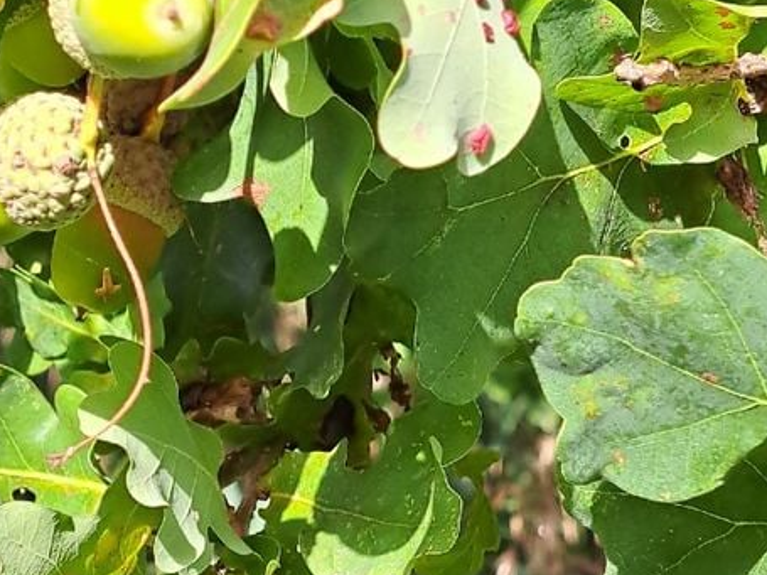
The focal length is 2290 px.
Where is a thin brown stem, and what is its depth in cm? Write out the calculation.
Location: (127, 262)
Edge pixels: (100, 80), (120, 420)
Size in the image = sqrt((120 - 100)^2 + (420 - 80)^2) = 341 px
True size: about 4.6 cm
Depth = focal length * true size / size in the image = 2290 * 4.6 / 341 = 30.9 cm
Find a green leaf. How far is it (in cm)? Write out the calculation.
Location: (511, 218)
Edge pixels: (417, 356), (616, 32)
Size in the image = sqrt((616 - 417)^2 + (356 - 32)^2) = 380 px
True size: about 5.5 cm
Depth = focal length * true size / size in the image = 2290 * 5.5 / 380 = 33.1 cm
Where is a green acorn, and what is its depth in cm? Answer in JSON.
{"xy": [132, 5], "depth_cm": 28.2}
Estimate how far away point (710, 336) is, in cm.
30.4
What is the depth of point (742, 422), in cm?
30.7
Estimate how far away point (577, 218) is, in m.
0.333
